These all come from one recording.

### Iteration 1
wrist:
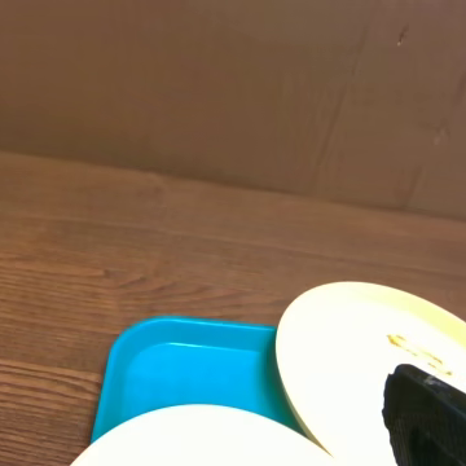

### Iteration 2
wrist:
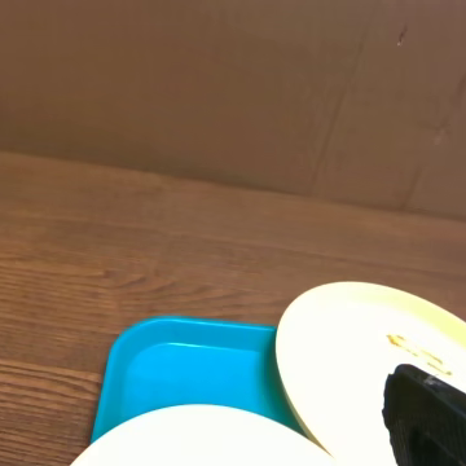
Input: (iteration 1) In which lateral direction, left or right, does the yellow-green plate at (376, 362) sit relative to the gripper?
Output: right
